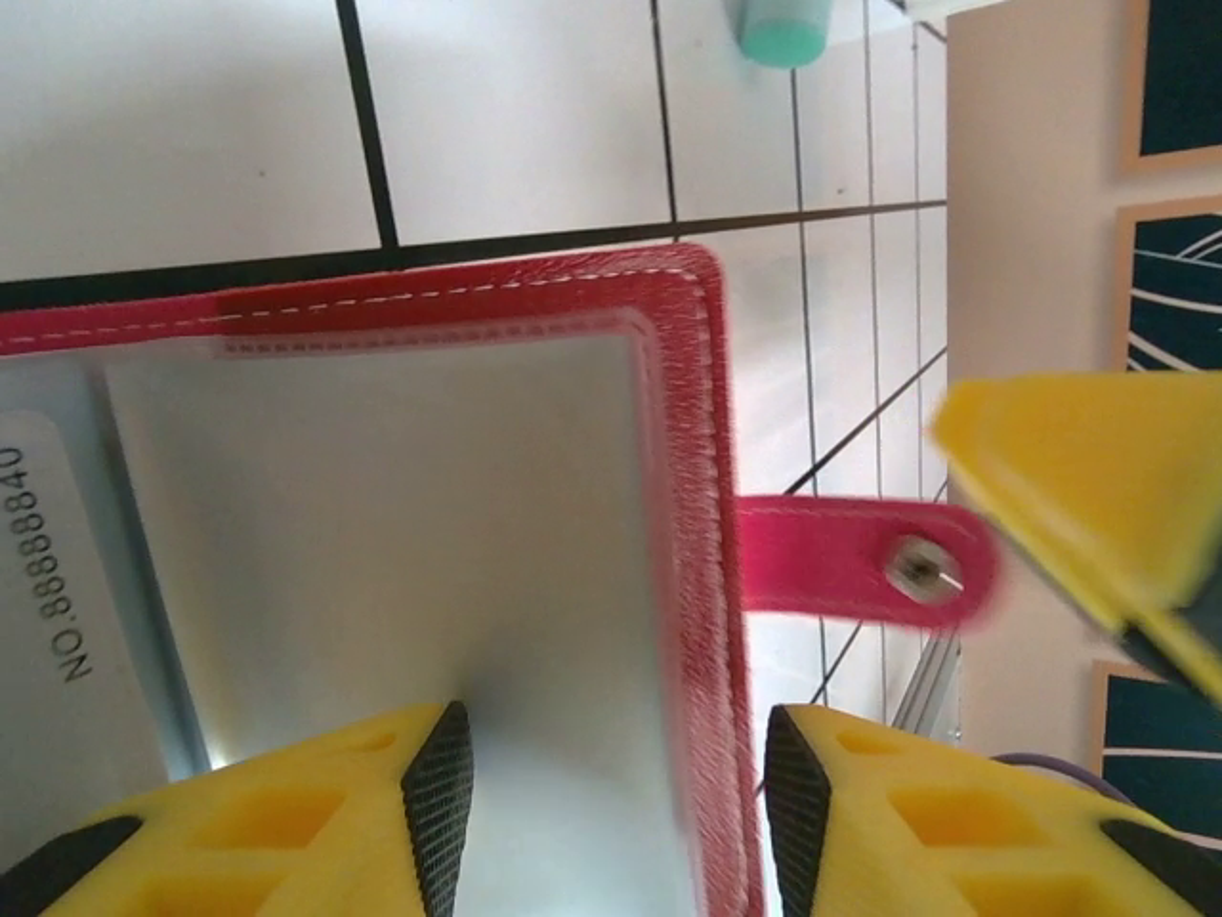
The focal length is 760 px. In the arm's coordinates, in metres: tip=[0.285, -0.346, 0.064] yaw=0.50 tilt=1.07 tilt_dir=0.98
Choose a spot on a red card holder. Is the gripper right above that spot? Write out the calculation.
Red card holder: at (401, 554)
Spot straight below the gripper: (618, 738)
Gap right in the picture ~ -0.017 m
Gap up in the picture ~ 0.024 m
Picture right, in the arm's axes = (cos(yaw), sin(yaw)) = (cos(0.50), sin(0.50)) = (0.878, 0.479)
Picture up, in the arm's axes = (-sin(yaw), cos(yaw)) = (-0.479, 0.878)
Move = gap right * picture right + gap up * picture up = -0.017 * (0.878, 0.479) + 0.024 * (-0.479, 0.878) = (-0.026, 0.013) m
New position = tip + move = (0.285, -0.346) + (-0.026, 0.013) = (0.259, -0.333) m
Length of the move = sqrt((-0.026)**2 + 0.013**2) = 0.029 m
Lined up (within 0.02 m)? 0.029 >= 0.02, so no
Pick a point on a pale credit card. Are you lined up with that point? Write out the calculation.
Pale credit card: at (67, 575)
Spot straight below the gripper: (618, 738)
Gap right in the picture ~ -0.039 m
Gap up in the picture ~ 0.022 m
Picture right, in the arm's axes = (cos(yaw), sin(yaw)) = (cos(0.50), sin(0.50)) = (0.878, 0.479)
Picture up, in the arm's axes = (-sin(yaw), cos(yaw)) = (-0.479, 0.878)
Move = gap right * picture right + gap up * picture up = -0.039 * (0.878, 0.479) + 0.022 * (-0.479, 0.878) = (-0.045, 0.001) m
New position = tip + move = (0.285, -0.346) + (-0.045, 0.001) = (0.240, -0.345) m
Length of the move = sqrt((-0.045)**2 + 0.001**2) = 0.045 m
Lined up (within 0.02 m)? 0.045 >= 0.02, so no
